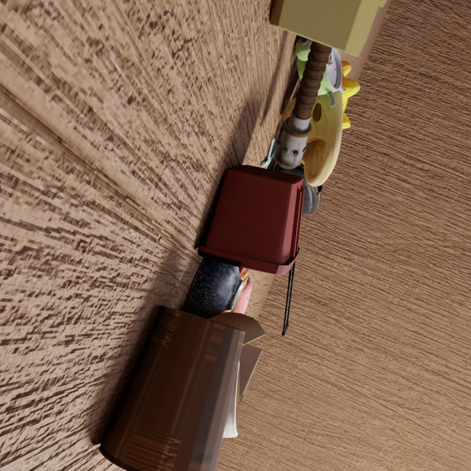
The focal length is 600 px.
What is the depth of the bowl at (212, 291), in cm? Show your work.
Opposite edges: (225, 262), (202, 317)
Real span across the view ≈ 8.6 cm
Span in pixels = √((225 − 202)² + (317 − 262)²) = 60 px
Distance from the camera = focal length × real span ÷ span in pixels = 600 × 8.6 ÷ 60 = 86.0 cm
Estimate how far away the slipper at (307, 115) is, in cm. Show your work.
Opposite edges: (332, 47), (304, 189)
Real span across the view ≈ 23.1 cm
Span in pixels = √((332 − 304)² + (189 − 47)²) = 145 px
Distance from the camera = focal length × real span ÷ span in pixels = 600 × 23.1 ÷ 145 = 95.6 cm
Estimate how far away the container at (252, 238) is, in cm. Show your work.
Opposite edges: (303, 187), (283, 332)
Real span across the view ≈ 19.1 cm
Span in pixels = √((303 − 283)² + (332 − 187)²) = 146 px
Distance from the camera = focal length × real span ÷ span in pixels = 600 × 19.1 ÷ 146 = 78.5 cm
